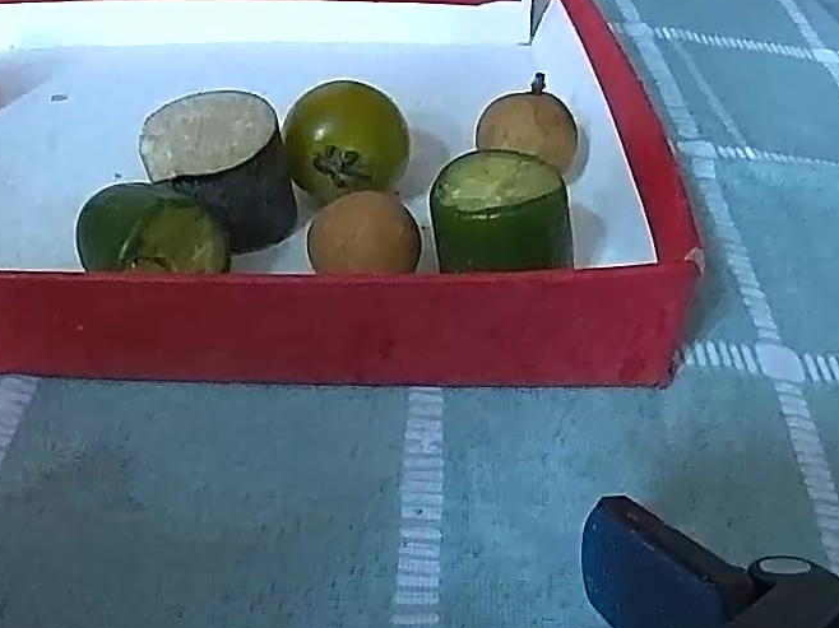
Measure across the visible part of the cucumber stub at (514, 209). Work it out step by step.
Real span ≈ 3.2 cm
Edge pixels: (430, 213), (569, 207)
Span in the image = sqrt((569 - 430)^2 + (213 - 207)^2) = 139 px
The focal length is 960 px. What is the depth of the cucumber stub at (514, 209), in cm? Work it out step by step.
Distance from the camera = focal length * real span / span in the image = 960 * 3.2 / 139 = 22.1 cm
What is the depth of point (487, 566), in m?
0.168
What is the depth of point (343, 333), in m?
0.193
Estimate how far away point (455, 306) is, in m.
0.187
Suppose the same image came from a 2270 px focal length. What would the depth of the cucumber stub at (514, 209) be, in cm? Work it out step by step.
Distance from the camera = focal length * real span / span in the image = 2270 * 3.2 / 139 = 52.3 cm
